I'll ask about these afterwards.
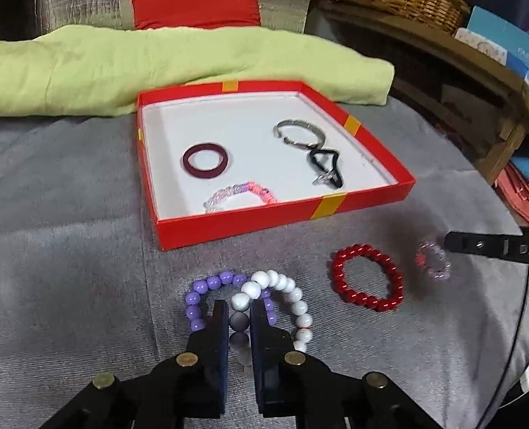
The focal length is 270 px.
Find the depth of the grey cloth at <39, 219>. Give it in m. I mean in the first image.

0.182 meters

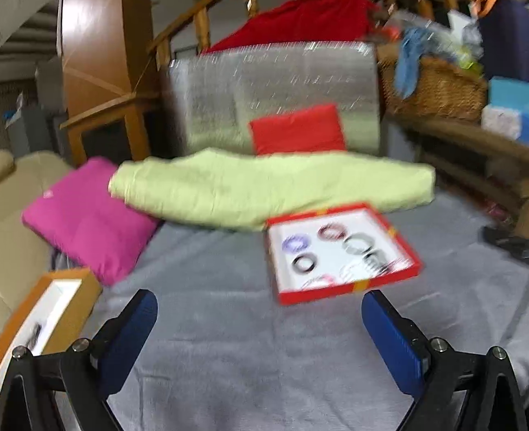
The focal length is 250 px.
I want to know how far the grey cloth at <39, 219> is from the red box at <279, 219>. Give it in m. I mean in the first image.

0.219 meters

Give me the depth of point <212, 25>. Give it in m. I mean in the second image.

1.002 meters

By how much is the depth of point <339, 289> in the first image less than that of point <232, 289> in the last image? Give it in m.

0.268 meters

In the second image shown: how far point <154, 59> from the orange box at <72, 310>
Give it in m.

1.188 meters

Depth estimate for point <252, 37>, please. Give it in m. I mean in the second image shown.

0.929 meters

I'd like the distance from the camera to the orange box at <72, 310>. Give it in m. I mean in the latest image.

0.359 meters

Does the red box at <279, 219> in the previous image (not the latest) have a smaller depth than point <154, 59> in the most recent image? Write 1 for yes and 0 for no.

1

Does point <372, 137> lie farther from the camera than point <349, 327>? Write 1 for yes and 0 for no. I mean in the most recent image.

1

